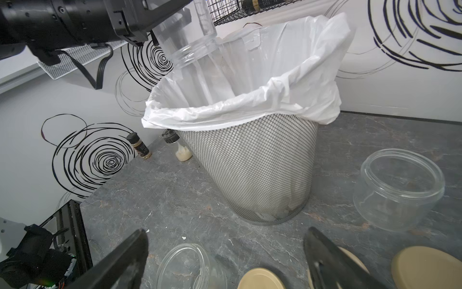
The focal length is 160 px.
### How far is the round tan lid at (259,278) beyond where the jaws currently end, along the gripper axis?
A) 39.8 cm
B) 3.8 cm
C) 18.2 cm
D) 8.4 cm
D

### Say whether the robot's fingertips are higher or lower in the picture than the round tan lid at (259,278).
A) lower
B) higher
B

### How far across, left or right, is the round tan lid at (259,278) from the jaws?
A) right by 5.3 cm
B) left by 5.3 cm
A

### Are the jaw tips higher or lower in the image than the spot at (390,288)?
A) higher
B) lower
A

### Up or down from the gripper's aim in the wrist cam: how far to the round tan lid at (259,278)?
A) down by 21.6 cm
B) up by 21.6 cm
A

